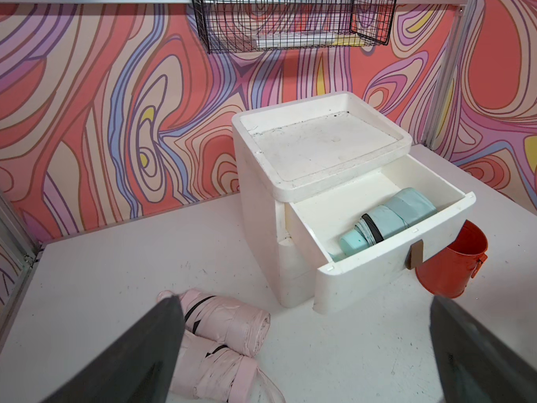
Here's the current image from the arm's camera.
The left/right displacement of the drawer at pixel (321, 218) relative to the tool tip is twenty-eight millimetres right.
The drawer at pixel (321, 218) lies ahead of the gripper tips, along the gripper axis, by two hundred seventy-seven millimetres.
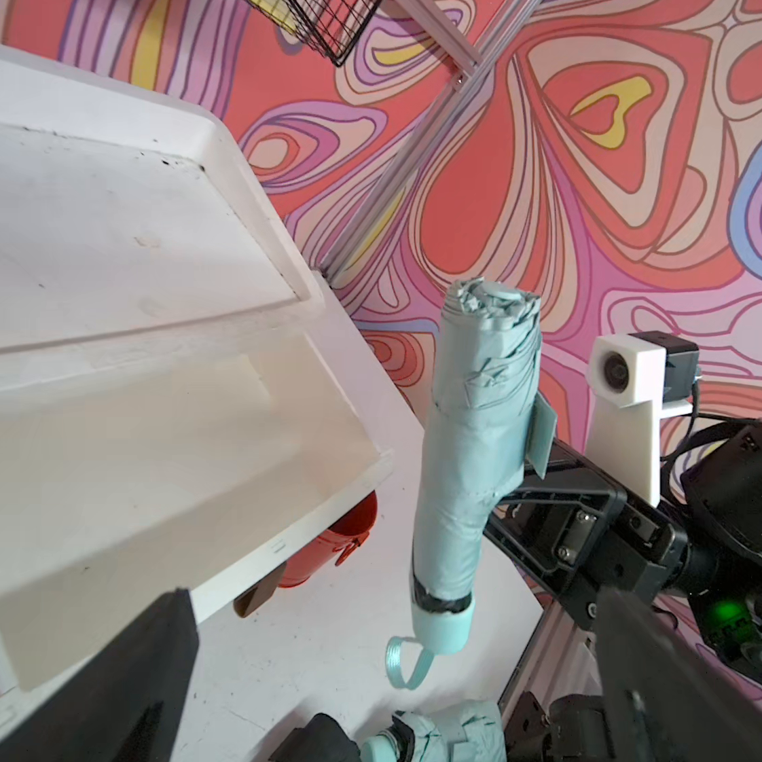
The left/right displacement of the red cup relative to the tool tip is forty-seven millimetres left.
The red cup lies ahead of the gripper tips, along the gripper axis, by two hundred forty-eight millimetres.
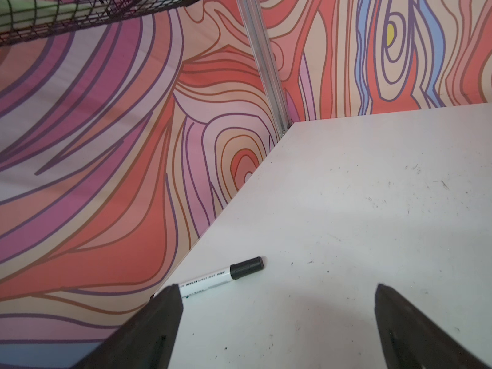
The left/right displacement of the marker pen relative to the tool tip is thirty-six millimetres left.
The marker pen lies ahead of the gripper tips, along the gripper axis, by one hundred eleven millimetres.
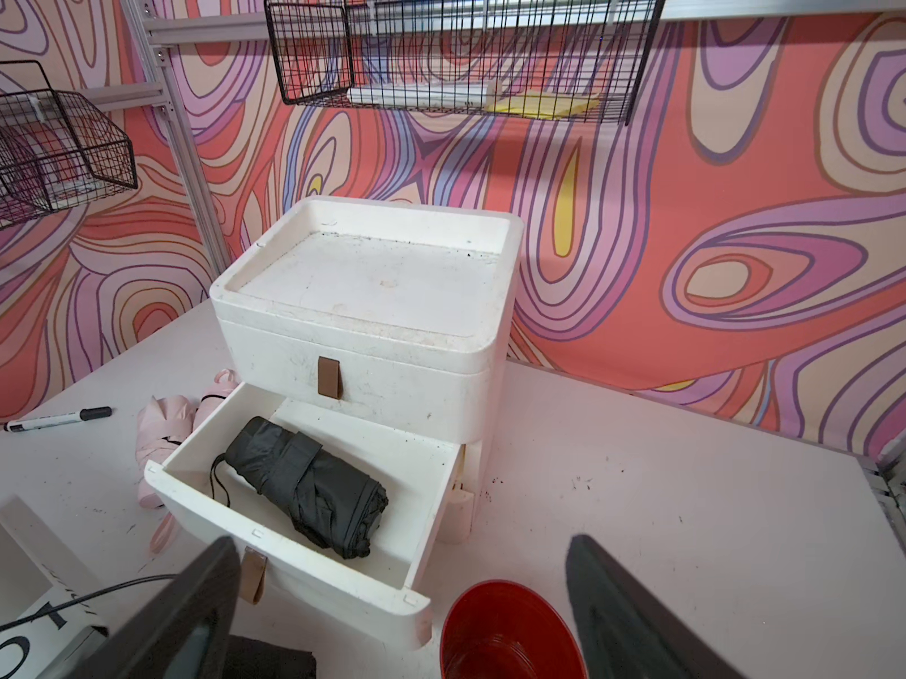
The left/right displacement of the top drawer at pixel (374, 286) relative to the tool tip is thirty-six millimetres left.
The red cup lies ahead of the gripper tips, along the gripper axis, by one hundred twenty-nine millimetres.
